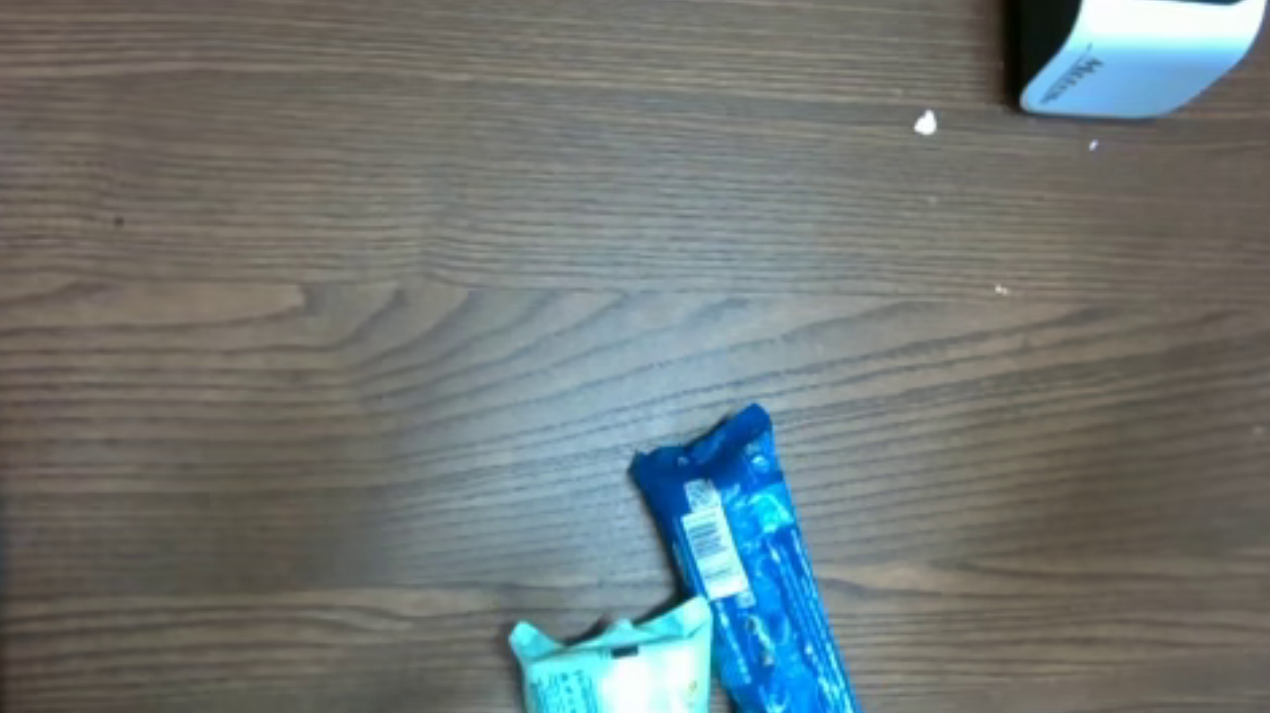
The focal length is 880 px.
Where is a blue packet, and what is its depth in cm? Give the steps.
Pixel: (714, 488)
Edge pixels: (717, 671), (829, 633)
Size in the image = √((829 − 717)² + (671 − 633)²) = 118 px
Actual size ≈ 4.7 cm
Distance from the camera = focal length × actual size / size in the image = 880 × 4.7 / 118 = 35.1 cm
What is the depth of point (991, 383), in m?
0.407
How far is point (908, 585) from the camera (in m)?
0.395
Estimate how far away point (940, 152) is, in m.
0.407
